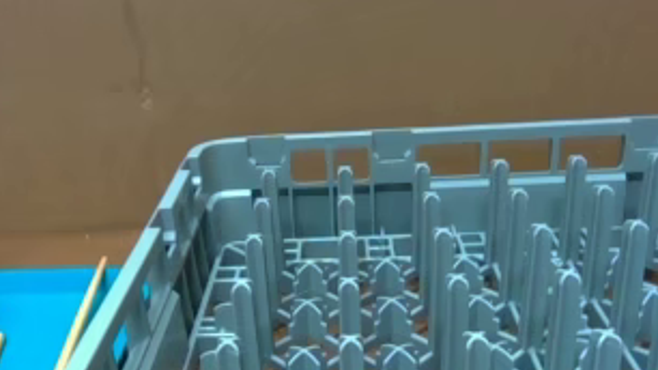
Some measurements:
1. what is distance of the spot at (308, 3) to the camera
About 22.5 inches.
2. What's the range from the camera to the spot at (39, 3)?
Maybe 22.6 inches.
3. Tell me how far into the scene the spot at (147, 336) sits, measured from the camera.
Roughly 13.7 inches from the viewpoint.
